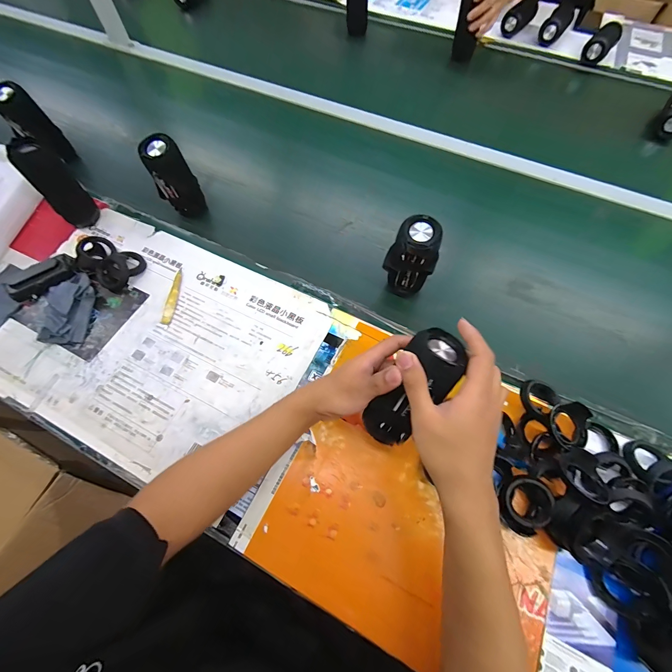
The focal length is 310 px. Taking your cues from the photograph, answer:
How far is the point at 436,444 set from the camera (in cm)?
29.4

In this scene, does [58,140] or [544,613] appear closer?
[544,613]

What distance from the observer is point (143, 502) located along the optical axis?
34.7cm

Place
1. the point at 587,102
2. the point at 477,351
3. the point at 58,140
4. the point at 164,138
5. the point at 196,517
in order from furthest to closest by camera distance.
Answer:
the point at 587,102 → the point at 58,140 → the point at 164,138 → the point at 196,517 → the point at 477,351

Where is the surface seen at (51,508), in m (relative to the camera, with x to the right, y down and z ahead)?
(-0.434, 0.263, 0.473)

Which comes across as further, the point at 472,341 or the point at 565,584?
the point at 565,584

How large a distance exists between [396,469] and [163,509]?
291 millimetres

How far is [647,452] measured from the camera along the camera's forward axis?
0.441 m

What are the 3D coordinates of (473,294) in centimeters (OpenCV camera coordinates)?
(43.3, -13.1, 98.0)

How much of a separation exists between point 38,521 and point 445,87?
4.865 ft

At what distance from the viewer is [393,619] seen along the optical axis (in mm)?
368

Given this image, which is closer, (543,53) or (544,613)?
(544,613)

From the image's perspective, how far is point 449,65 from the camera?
1000mm

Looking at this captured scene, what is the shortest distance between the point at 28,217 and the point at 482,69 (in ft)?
4.644

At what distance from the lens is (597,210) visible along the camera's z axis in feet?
2.415

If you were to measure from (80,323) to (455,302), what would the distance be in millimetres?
961

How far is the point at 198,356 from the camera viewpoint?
0.513 m

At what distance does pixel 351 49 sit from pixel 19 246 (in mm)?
1142

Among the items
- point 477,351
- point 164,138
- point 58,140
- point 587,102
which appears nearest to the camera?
point 477,351

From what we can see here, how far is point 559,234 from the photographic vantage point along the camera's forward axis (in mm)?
803

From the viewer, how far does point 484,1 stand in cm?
83.1

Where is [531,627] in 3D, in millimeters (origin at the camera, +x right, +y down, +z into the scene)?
(229, 342, 363)

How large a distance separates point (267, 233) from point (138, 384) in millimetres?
450
